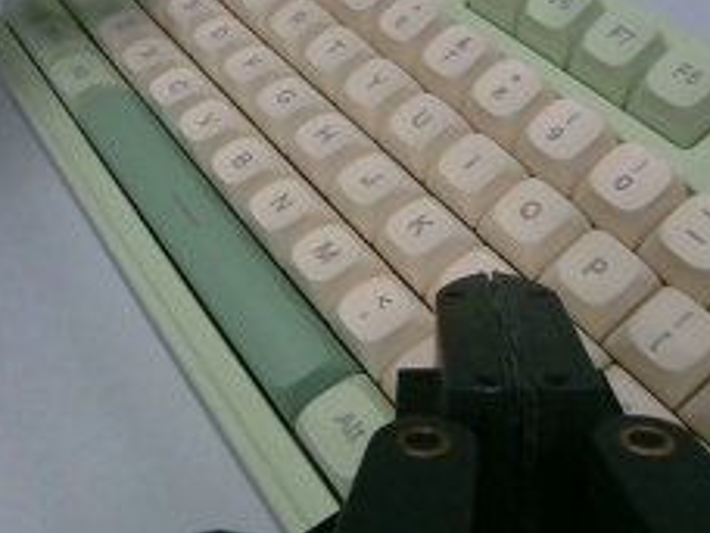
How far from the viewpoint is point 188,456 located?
6.40 inches

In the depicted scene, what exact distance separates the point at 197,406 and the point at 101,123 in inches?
3.30

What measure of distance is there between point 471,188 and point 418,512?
0.10 m

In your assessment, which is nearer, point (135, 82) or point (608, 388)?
point (608, 388)

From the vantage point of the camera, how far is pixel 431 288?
139 mm

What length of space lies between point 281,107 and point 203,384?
0.07 m

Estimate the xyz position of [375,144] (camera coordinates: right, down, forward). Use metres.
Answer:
(0.006, -0.030, 0.169)

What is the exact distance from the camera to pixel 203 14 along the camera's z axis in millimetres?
207

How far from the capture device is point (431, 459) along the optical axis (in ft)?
0.22

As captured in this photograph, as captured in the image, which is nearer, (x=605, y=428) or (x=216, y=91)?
(x=605, y=428)

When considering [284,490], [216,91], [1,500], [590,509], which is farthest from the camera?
[216,91]

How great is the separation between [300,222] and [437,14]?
6.8 cm

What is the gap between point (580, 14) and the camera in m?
0.16

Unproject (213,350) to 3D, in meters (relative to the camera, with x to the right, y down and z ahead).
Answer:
(-0.030, 0.018, 0.149)

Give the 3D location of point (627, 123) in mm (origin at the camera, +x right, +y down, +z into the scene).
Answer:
(62, -32, 148)

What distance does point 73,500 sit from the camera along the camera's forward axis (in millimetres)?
164

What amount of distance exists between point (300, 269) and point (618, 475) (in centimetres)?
9.7

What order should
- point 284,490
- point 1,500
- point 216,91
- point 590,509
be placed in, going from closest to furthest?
1. point 590,509
2. point 284,490
3. point 1,500
4. point 216,91

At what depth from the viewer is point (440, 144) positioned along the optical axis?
6.16 inches

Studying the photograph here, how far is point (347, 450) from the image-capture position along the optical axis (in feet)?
0.41

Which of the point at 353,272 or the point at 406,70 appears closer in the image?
the point at 353,272

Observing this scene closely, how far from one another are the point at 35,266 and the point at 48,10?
8.6 cm

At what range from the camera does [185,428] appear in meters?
0.17
